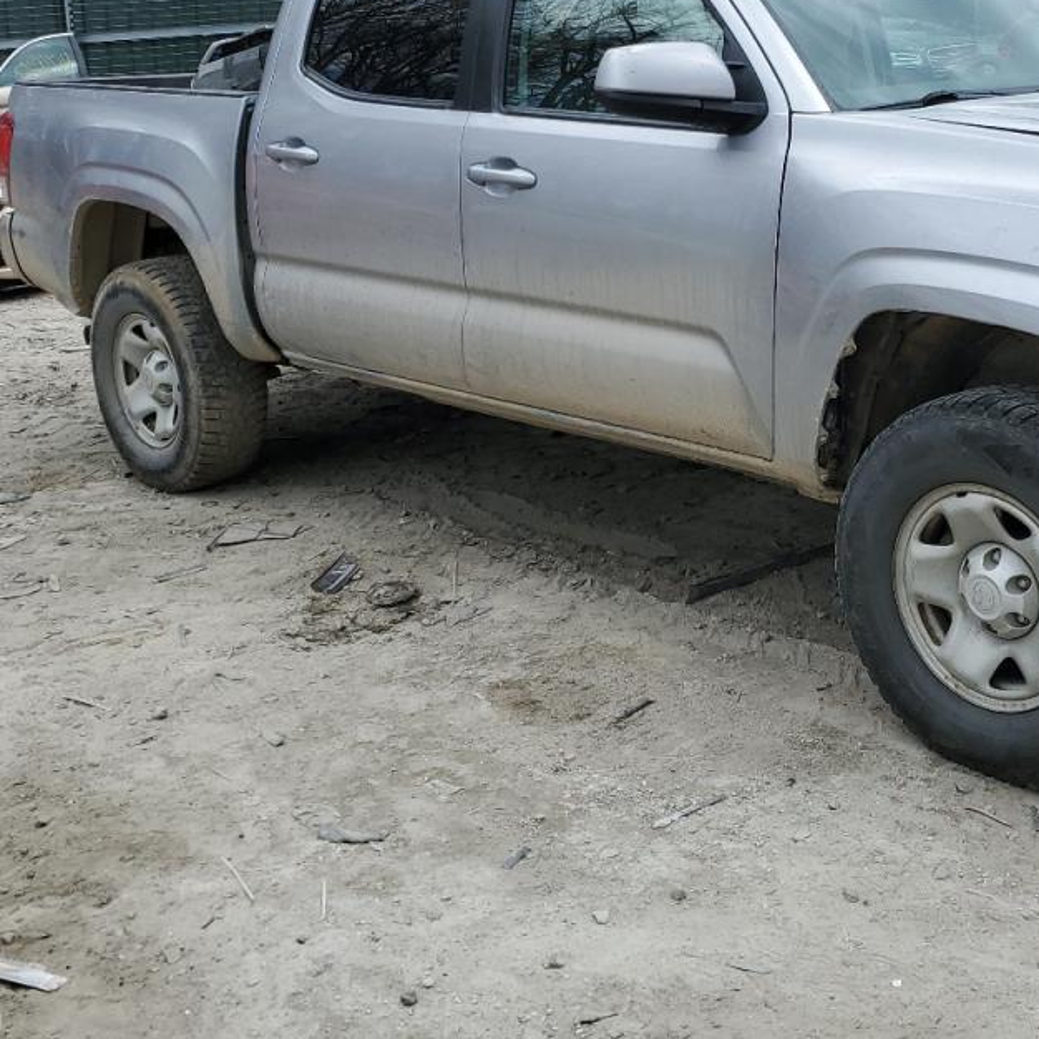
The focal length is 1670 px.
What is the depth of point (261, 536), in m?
5.430
